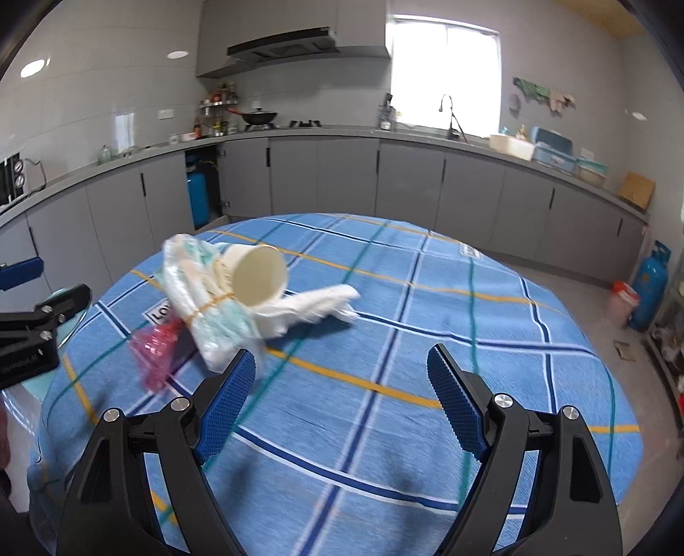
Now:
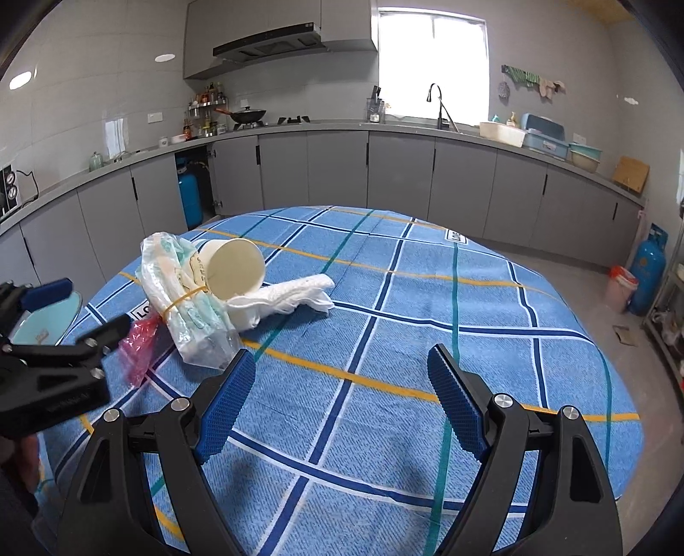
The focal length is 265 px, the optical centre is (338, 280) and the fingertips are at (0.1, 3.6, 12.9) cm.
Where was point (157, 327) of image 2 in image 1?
[179, 332]
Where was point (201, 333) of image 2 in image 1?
[228, 341]
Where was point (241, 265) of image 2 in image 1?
[266, 272]
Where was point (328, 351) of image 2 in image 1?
[353, 362]
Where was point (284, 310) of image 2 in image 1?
[310, 320]
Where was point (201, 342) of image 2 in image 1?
[228, 351]
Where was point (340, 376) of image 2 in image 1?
[366, 387]
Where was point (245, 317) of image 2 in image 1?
[271, 326]
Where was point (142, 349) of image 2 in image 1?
[163, 354]
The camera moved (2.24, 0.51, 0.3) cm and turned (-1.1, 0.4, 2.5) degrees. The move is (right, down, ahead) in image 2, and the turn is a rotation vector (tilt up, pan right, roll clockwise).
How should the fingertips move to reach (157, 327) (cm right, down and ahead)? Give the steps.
Match in image 1: (179, 332)
Lens distortion: too large to triangulate
Estimated depth: about 18.8 cm
Right of the camera: about -15.7 cm
Down from the camera: about 4.1 cm
From the fingertips = (right, down, depth) - fingertips = (-15.7, 4.1, 18.8) - (0.1, 3.6, 12.9) = (-15.8, 0.5, 5.9) cm
Between the fingers? no
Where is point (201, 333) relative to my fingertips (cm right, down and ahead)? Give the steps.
Match in image 1: (228, 341)
Lens distortion: too large to triangulate
Estimated depth: about 17.3 cm
Right of the camera: about -10.0 cm
Down from the camera: about 3.9 cm
From the fingertips = (right, down, depth) - fingertips = (-10.0, 3.9, 17.3) - (0.1, 3.6, 12.9) = (-10.1, 0.3, 4.4) cm
Between the fingers? no
